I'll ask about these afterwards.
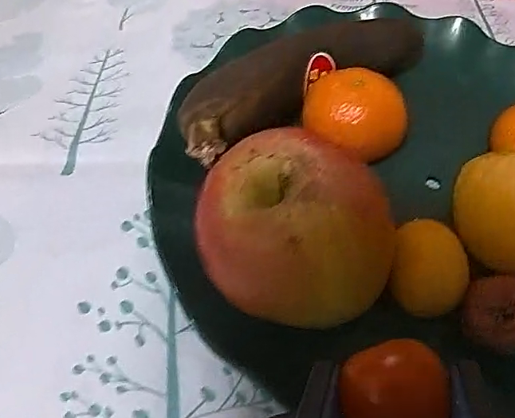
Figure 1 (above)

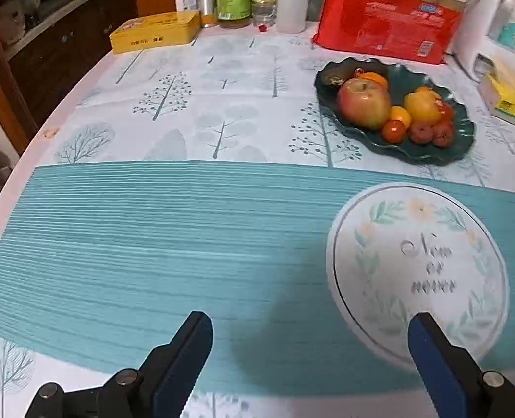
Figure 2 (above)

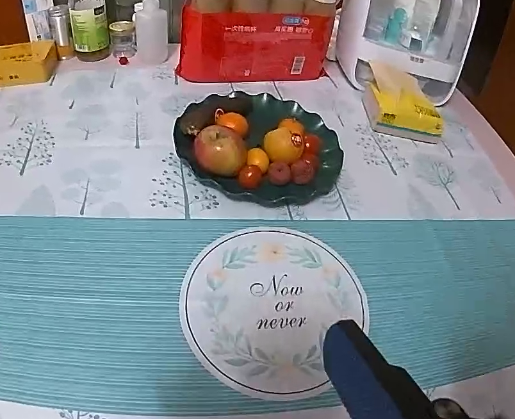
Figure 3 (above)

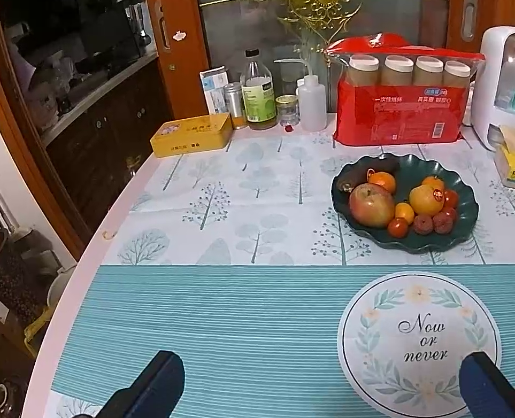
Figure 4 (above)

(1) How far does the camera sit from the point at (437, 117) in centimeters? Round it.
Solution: 60 cm
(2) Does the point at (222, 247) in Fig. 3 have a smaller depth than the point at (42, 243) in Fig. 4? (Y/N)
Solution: Y
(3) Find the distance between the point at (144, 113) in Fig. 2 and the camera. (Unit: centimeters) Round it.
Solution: 40 cm
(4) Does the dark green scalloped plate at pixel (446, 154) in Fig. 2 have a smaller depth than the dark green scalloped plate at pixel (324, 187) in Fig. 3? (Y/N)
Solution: Y
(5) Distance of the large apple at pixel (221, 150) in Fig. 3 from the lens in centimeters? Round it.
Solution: 48 cm
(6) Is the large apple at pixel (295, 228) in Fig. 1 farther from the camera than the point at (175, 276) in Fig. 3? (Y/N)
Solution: N
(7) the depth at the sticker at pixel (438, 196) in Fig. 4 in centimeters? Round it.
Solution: 44 cm
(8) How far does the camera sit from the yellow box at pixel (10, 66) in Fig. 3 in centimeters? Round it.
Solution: 60 cm
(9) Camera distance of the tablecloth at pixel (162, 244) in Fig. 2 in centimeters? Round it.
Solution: 27 cm
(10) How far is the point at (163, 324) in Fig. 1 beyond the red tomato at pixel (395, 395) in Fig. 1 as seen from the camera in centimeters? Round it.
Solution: 8 cm
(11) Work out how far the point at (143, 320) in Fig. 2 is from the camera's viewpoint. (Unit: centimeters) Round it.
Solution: 23 cm
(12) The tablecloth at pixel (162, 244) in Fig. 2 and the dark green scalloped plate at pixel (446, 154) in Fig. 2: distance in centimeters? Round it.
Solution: 34 cm
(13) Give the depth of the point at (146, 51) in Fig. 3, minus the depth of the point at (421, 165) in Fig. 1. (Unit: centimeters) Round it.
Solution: 48 cm
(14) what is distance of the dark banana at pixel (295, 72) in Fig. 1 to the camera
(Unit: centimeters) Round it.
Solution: 22 cm
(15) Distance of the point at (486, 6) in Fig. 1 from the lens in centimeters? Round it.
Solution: 33 cm
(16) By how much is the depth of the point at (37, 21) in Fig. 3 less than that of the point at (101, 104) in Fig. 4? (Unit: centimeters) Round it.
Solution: 93 cm
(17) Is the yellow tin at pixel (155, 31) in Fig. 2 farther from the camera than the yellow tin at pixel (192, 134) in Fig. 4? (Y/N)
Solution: N
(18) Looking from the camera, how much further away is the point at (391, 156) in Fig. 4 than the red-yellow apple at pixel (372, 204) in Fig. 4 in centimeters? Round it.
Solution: 15 cm
